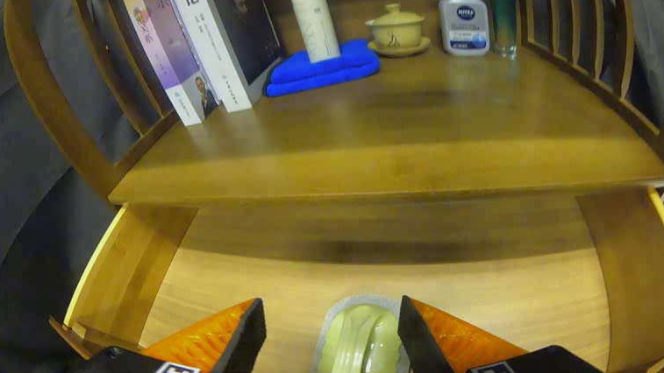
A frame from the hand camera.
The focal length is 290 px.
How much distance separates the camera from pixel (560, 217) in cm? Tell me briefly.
Around 22.5 cm.

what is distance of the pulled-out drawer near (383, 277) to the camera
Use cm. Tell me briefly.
23.9 cm, roughly.

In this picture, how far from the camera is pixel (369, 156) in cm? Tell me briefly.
Roughly 19.5 cm.

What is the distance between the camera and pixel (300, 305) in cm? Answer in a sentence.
It's 23.8 cm away.

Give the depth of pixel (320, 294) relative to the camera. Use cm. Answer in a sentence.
That's 24.1 cm.

